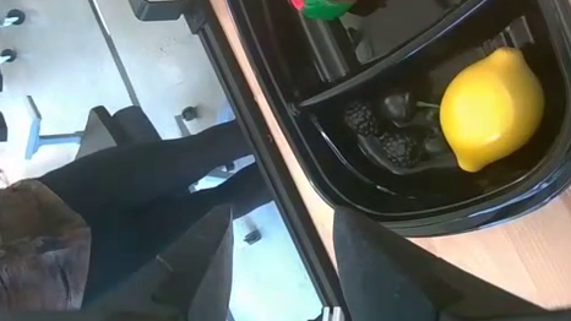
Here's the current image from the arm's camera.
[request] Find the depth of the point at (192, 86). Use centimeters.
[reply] 175.5 cm
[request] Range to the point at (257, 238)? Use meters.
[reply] 1.590 m
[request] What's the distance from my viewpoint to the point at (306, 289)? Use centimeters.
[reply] 147.1 cm
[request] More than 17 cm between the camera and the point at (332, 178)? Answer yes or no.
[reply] yes
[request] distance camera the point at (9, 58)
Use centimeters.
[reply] 341.7 cm
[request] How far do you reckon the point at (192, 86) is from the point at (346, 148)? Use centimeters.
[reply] 159.6 cm
